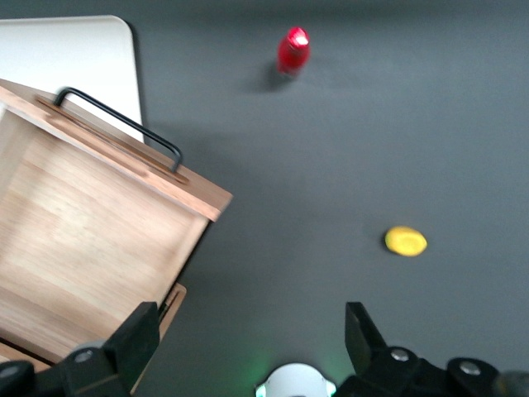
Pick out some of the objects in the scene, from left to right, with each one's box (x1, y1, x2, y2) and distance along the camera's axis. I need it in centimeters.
wooden drawer: [0, 80, 231, 362]; 46.9 cm
white tray: [0, 16, 143, 141]; 61.6 cm
red bottle: [277, 26, 310, 77]; 46.8 cm
yellow oval object: [385, 226, 427, 256]; 65.4 cm

